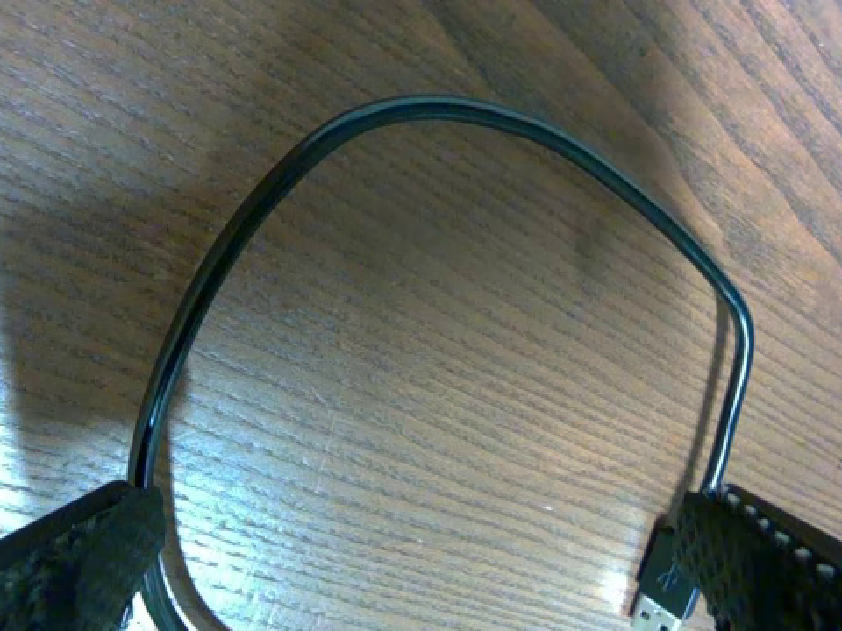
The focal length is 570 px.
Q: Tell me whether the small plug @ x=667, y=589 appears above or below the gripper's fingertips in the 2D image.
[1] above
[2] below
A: 2
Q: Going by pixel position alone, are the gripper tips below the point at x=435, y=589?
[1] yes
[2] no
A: 2
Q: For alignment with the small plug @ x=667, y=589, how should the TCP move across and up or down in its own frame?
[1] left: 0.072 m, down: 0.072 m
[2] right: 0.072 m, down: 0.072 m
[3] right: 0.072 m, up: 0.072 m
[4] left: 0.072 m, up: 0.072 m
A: 2
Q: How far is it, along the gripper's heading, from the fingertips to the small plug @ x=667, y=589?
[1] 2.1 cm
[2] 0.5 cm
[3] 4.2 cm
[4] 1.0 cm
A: 3
